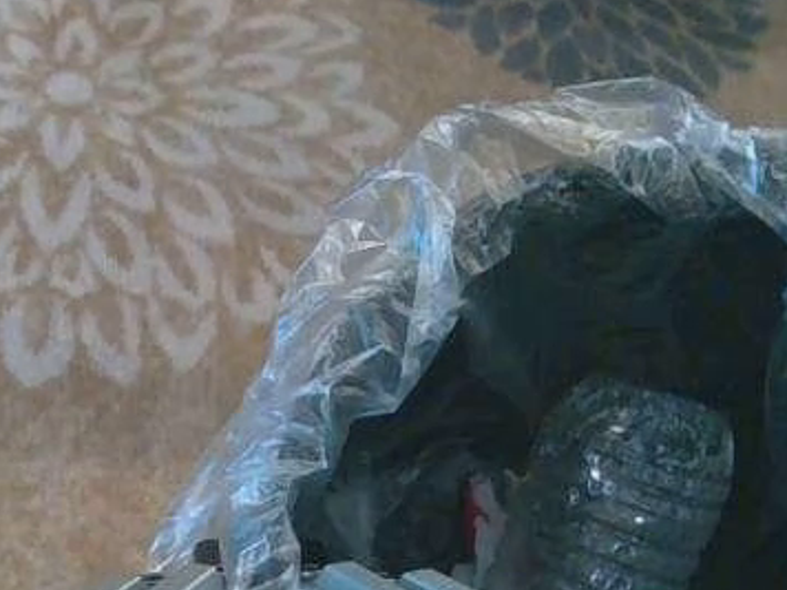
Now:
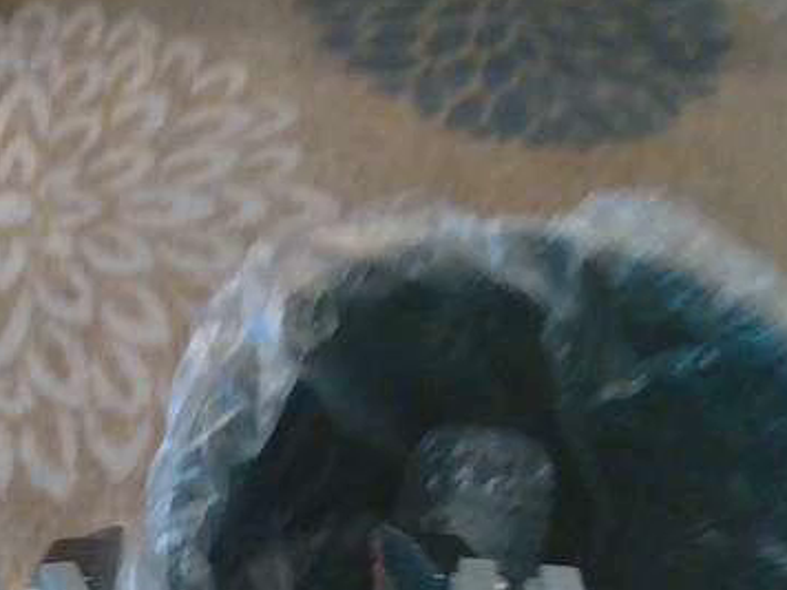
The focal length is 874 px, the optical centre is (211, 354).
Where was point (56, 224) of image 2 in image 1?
[116, 109]
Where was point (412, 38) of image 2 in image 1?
out of view
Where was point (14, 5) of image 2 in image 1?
out of view
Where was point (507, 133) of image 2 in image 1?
[561, 80]
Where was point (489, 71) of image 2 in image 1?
[544, 18]
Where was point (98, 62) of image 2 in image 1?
out of view
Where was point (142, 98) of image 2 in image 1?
out of view
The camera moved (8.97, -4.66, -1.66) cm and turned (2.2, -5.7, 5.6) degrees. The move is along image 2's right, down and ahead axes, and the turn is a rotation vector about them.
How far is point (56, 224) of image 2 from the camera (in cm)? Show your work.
In image 1: (116, 109)
Lens distortion: small
Without the rotation = (116, 109) rotated by (-2.2, 5.7, -5.6) degrees = (182, 152)
Parallax in x = 182 - 56 = 126 px
Pixels from centre = 182 - 211 = -29 px
Depth = (focal length · move right - pixels from centre · move ahead) / parallax = (874 · 8.97 - (-29) · (-1.66)) / 126 = (7839.78 - 48.14) / 126 = 7791.64 / 126 = 61.8 cm
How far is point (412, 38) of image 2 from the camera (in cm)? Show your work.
In image 1: out of view, so can't triangulate
Depth ≈ 72.8 cm
